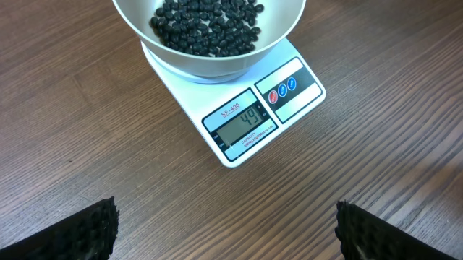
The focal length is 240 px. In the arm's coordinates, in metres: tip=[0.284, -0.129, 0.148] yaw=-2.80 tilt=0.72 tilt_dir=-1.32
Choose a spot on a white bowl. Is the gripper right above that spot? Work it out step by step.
White bowl: pixel (278, 18)
Going straight down, the gripper lands at: (218, 201)
Error right in the picture ≈ 0.054 m
Error up in the picture ≈ 0.180 m
Picture right, in the arm's axes = (cos(yaw), sin(yaw)) = (cos(-2.80), sin(-2.80)) = (-0.942, -0.335)
Picture up, in the arm's axes = (-sin(yaw), cos(yaw)) = (0.335, -0.942)
Move = error right × picture right + error up × picture up = 0.054 × (-0.942, -0.335) + 0.180 × (0.335, -0.942) = (0.009, -0.188) m
Target = tip + move = (0.284, -0.129) + (0.009, -0.188) = (0.293, -0.317) m
Length of the move = √(0.009² + (-0.188)²) = 0.188 m
Lined up (within 0.02 m)? 0.188 ≥ 0.02, so no
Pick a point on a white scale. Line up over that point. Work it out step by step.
White scale: pixel (241, 109)
Going straight down, the gripper lands at: (218, 201)
Error right in the picture ≈ 0.023 m
Error up in the picture ≈ 0.097 m
Picture right, in the arm's axes = (cos(yaw), sin(yaw)) = (cos(-2.80), sin(-2.80)) = (-0.942, -0.335)
Picture up, in the arm's axes = (-sin(yaw), cos(yaw)) = (0.335, -0.942)
Move = error right × picture right + error up × picture up = 0.023 × (-0.942, -0.335) + 0.097 × (0.335, -0.942) = (0.011, -0.099) m
Target = tip + move = (0.284, -0.129) + (0.011, -0.099) = (0.295, -0.228) m
Length of the move = √(0.011² + (-0.099)²) = 0.100 m
Lined up to begin with (within 0.02 m)? 0.100 ≥ 0.02, so no
